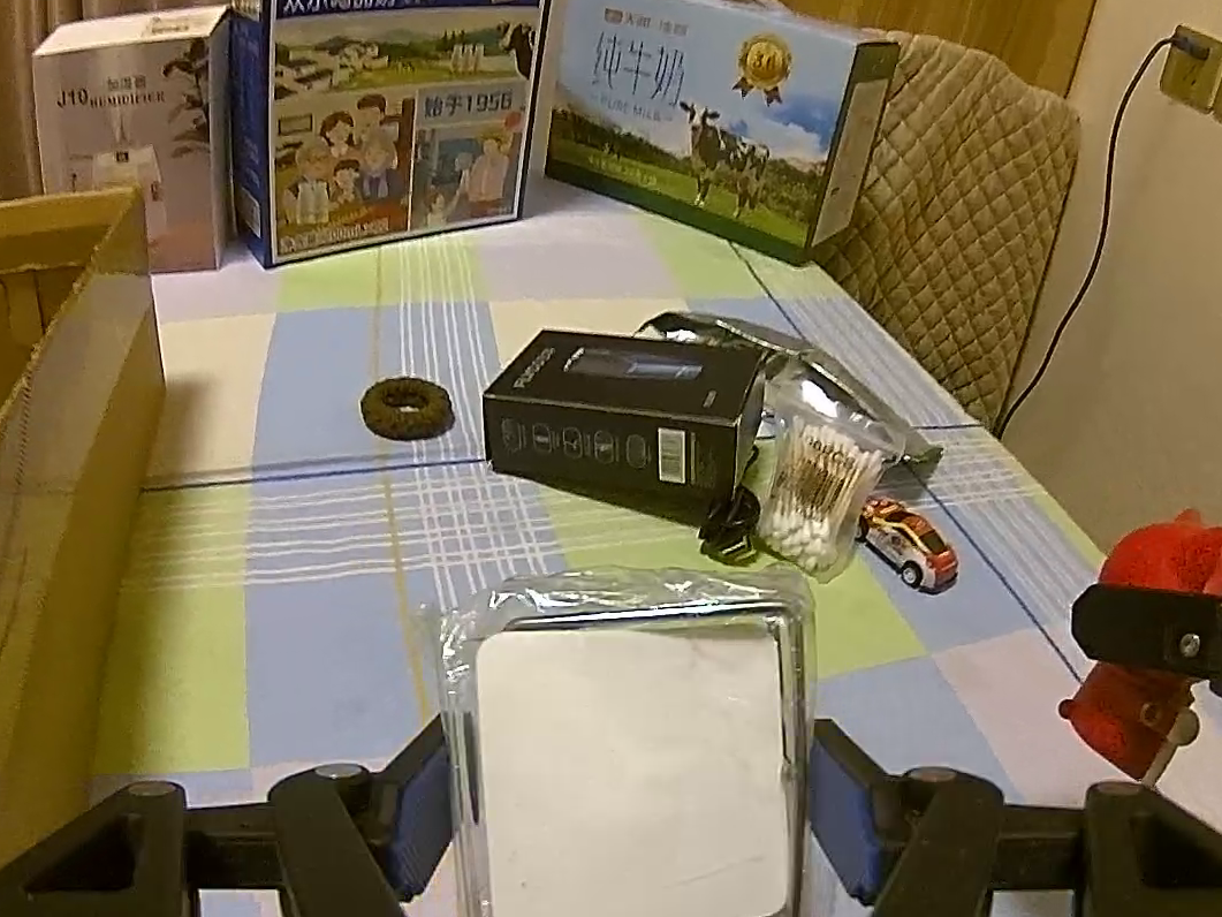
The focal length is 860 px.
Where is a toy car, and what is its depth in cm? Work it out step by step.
Location: (902, 537)
Edges: (865, 504), (952, 583)
Apparent size = sqrt((952 - 865)^2 + (583 - 504)^2) = 118 px
True size ≈ 6.1 cm
Depth = focal length * true size / apparent size = 860 * 6.1 / 118 = 44.5 cm
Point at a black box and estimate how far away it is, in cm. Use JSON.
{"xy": [594, 411], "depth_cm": 40.0}
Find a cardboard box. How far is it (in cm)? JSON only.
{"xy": [722, 115], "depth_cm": 66.1}
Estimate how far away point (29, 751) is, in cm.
20.7
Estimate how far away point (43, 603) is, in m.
0.234
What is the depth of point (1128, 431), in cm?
94.4
